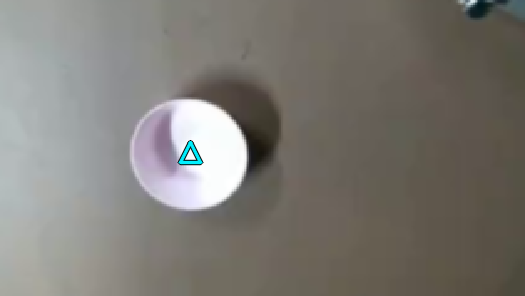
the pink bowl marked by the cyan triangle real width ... 0.122 metres
